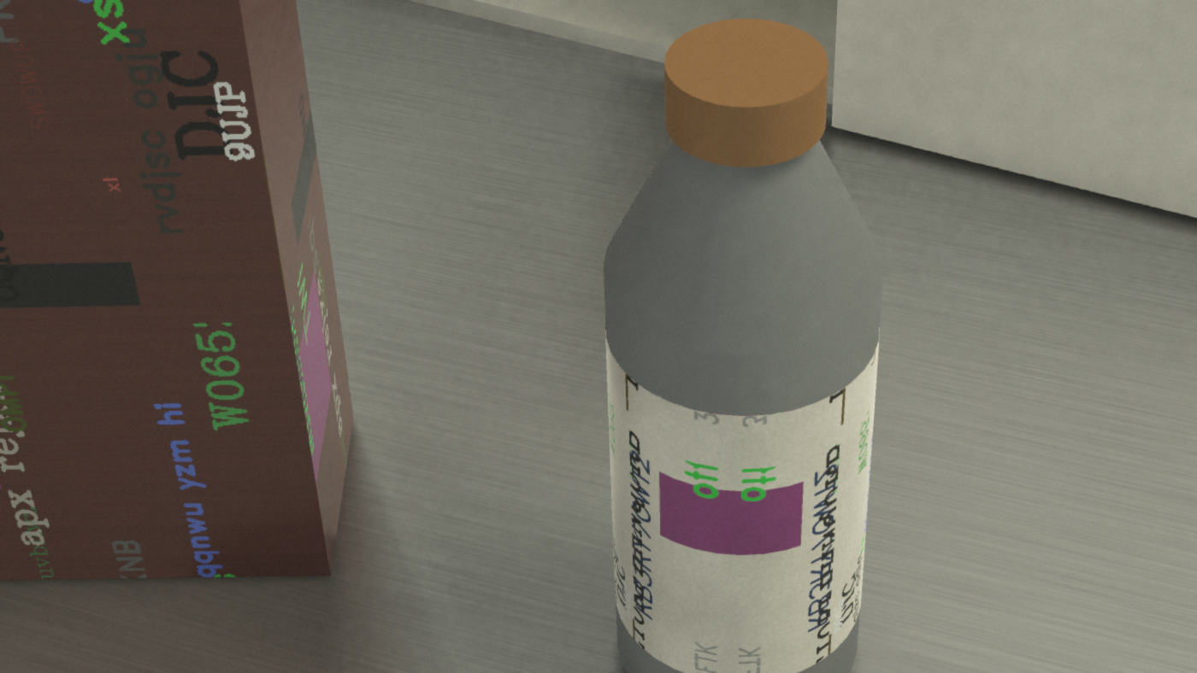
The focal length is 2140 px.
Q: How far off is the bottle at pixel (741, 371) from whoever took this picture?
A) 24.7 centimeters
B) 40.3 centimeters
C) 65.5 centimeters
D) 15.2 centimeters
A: B
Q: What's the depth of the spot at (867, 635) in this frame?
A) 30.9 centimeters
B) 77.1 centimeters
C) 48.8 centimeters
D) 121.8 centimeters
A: C
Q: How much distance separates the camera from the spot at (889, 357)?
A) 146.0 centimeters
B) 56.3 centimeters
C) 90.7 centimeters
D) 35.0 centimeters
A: B
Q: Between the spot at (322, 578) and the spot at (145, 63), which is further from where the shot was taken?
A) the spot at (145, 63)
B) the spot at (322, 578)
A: B
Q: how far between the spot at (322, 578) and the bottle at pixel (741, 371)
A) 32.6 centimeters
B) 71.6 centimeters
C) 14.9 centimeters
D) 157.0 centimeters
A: C
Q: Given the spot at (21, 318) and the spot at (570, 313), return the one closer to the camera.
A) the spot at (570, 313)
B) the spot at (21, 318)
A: B
